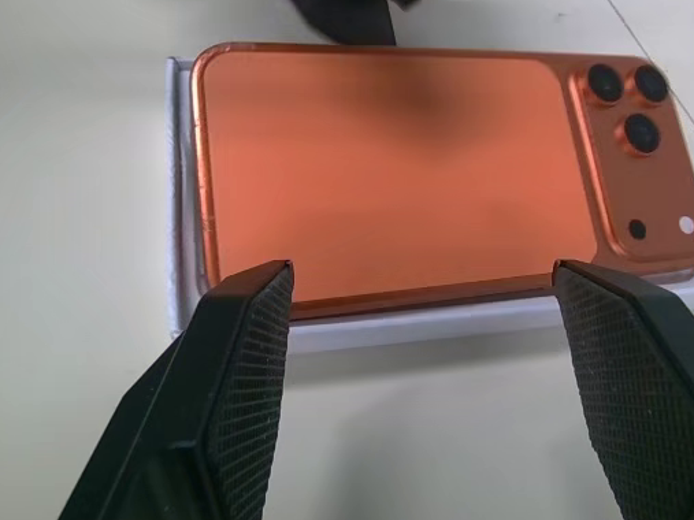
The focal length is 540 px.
(1) In terms of depth, which comes first from the camera: pixel (353, 331) or pixel (628, 461)?
[1] pixel (353, 331) [2] pixel (628, 461)
Solution: 2
(2) In terms of depth, which comes first from the camera: pixel (374, 498) or pixel (275, 351)?
[1] pixel (374, 498) [2] pixel (275, 351)
Solution: 2
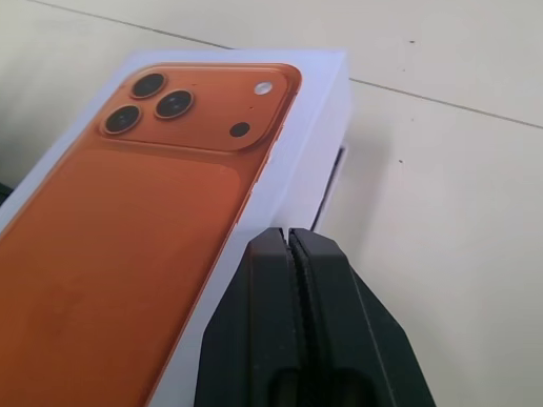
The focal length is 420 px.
(3) In terms of depth, which comes first from the camera: pixel (89, 337) or pixel (201, 366)?
[1] pixel (201, 366) [2] pixel (89, 337)
Solution: 1
(4) In terms of depth, which comes first from the camera: pixel (257, 57) or pixel (119, 403)?
[1] pixel (119, 403) [2] pixel (257, 57)
Solution: 1
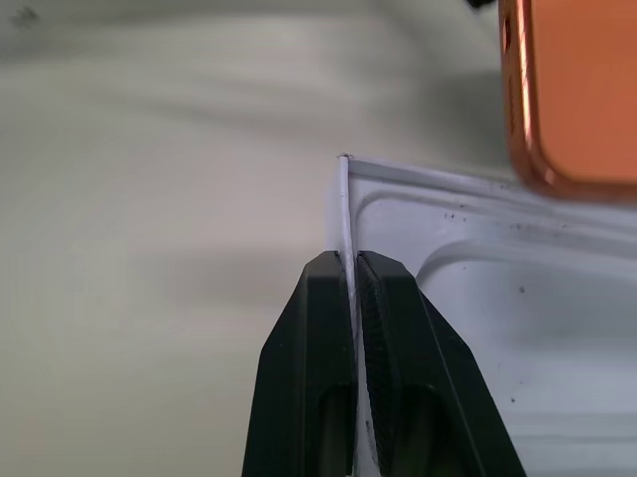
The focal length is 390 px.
(5) In terms of depth, which comes first from the camera: pixel (508, 203) or pixel (367, 278)?
[1] pixel (508, 203) [2] pixel (367, 278)
Solution: 2
(6) In terms of depth, which comes first from the camera: pixel (362, 184) or pixel (410, 304)?
[1] pixel (362, 184) [2] pixel (410, 304)
Solution: 2
